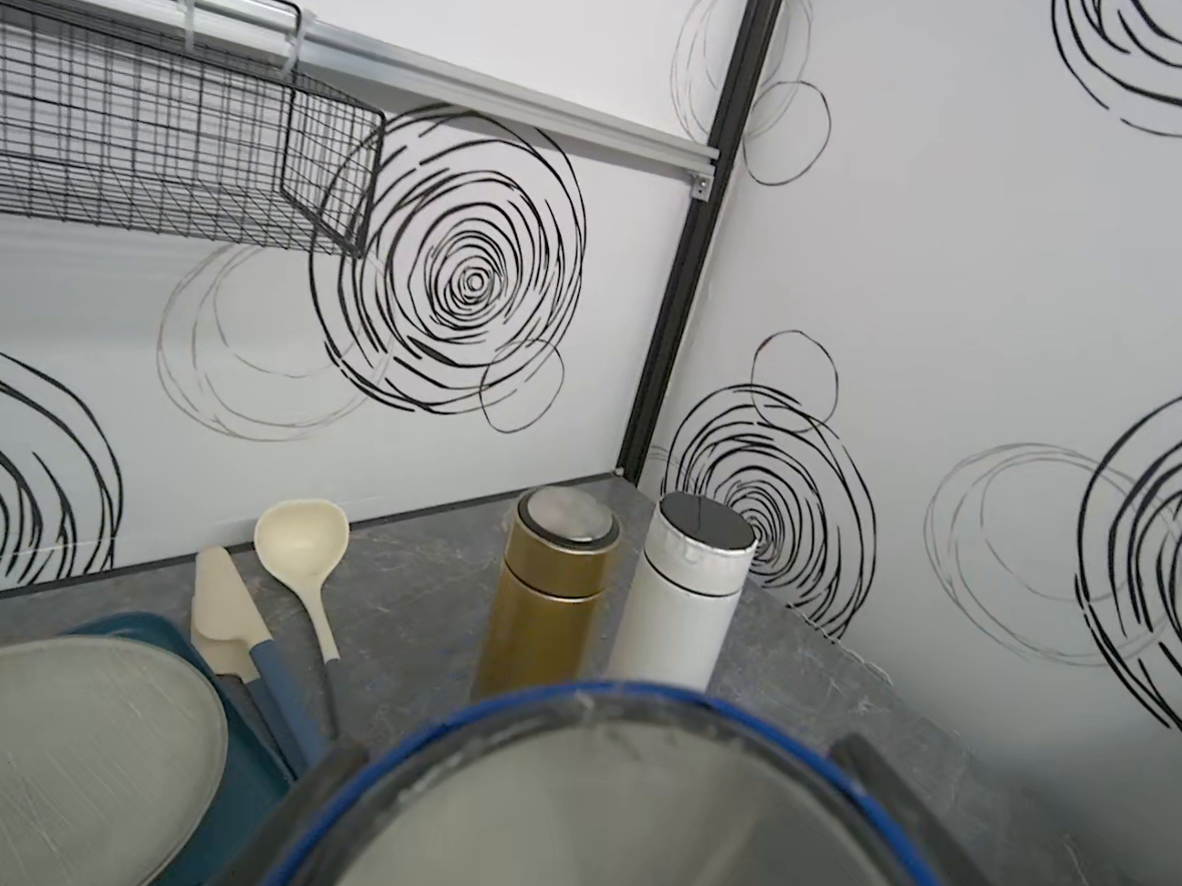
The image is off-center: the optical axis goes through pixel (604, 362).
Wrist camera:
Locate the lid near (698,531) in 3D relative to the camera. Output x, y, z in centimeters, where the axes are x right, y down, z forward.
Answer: (5.5, 8.3, 38.5)
